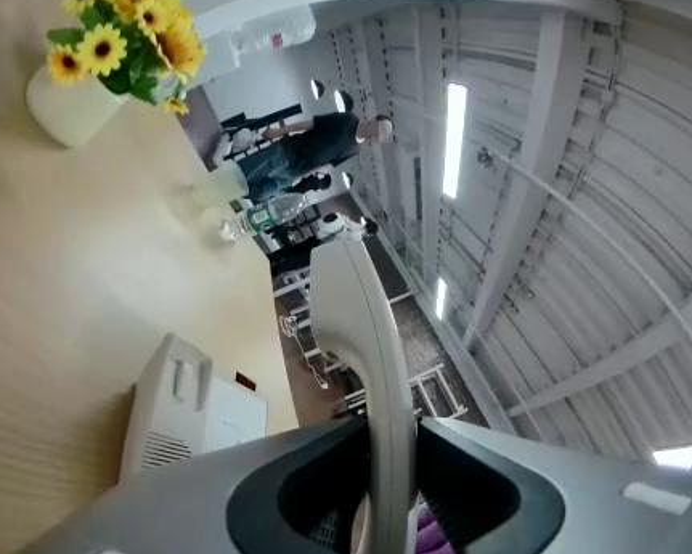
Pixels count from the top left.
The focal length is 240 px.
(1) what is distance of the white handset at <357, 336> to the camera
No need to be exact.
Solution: Approx. 0.1 m.
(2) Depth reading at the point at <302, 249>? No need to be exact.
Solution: Approx. 3.0 m.
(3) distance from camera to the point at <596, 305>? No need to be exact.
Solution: Approx. 1.6 m.
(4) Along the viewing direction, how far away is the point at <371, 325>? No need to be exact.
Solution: Approx. 0.1 m.
